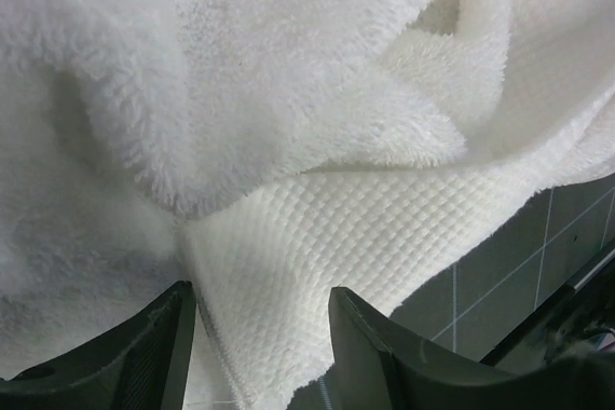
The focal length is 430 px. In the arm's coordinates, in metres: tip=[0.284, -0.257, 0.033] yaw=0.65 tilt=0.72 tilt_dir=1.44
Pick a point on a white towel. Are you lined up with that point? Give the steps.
White towel: at (379, 110)
Where the gripper would land if lowered vertically: (261, 291)
Gap right in the picture ≈ 0.019 m
Gap up in the picture ≈ 0.063 m
Picture right, in the arm's axes = (cos(yaw), sin(yaw)) = (cos(0.65), sin(0.65)) = (0.796, 0.605)
Picture up, in the arm's axes = (-sin(yaw), cos(yaw)) = (-0.605, 0.796)
Move = gap right * picture right + gap up * picture up = 0.019 * (0.796, 0.605) + 0.063 * (-0.605, 0.796) = (-0.023, 0.062) m
Goal = tip + move = (0.284, -0.257) + (-0.023, 0.062) = (0.261, -0.195) m
Distance to move = sqrt((-0.023)^2 + 0.062^2) = 0.066 m
Lined up (within 0.02 m)? 0.066 >= 0.02, so no
